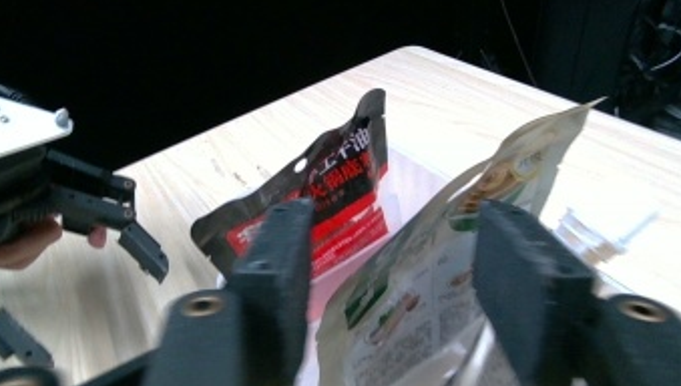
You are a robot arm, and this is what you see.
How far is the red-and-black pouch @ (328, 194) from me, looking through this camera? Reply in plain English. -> Depth: 23.7 cm.
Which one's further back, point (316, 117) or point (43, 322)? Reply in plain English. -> Point (316, 117), it's more distant.
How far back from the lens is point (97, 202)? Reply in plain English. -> Point (97, 202) sits about 28.2 cm away.
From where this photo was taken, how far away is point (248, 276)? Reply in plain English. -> It's about 7.0 cm away.
